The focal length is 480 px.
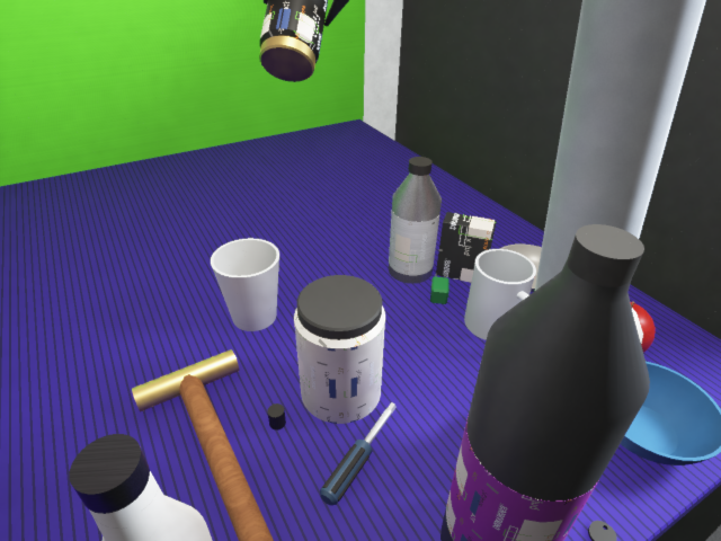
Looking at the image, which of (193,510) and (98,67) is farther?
(98,67)

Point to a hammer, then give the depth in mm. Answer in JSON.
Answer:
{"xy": [211, 437], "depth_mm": 463}

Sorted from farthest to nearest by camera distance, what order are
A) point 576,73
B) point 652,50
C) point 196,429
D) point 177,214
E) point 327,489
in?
point 177,214 → point 196,429 → point 327,489 → point 576,73 → point 652,50

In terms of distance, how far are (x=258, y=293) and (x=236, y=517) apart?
0.248 metres

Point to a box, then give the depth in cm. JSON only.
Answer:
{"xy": [463, 245], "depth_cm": 67.1}

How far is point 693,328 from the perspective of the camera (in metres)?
0.632

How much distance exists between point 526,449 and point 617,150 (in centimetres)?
17.7

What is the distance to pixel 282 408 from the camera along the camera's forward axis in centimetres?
49.5

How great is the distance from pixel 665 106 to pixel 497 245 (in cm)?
52.6

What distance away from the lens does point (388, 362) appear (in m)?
0.577

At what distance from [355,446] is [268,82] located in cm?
88.1

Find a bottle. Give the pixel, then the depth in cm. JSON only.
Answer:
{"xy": [551, 398], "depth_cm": 24.2}

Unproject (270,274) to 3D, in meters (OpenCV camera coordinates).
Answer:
(-0.107, 0.005, 0.570)

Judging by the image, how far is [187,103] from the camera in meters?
1.017

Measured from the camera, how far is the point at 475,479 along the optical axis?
31.5cm

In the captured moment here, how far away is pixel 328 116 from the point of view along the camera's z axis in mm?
1203

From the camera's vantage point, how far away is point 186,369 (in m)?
0.530

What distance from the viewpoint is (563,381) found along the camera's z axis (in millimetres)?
238

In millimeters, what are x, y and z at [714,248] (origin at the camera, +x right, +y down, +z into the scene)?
(526, -33, 712)

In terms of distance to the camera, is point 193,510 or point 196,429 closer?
point 193,510
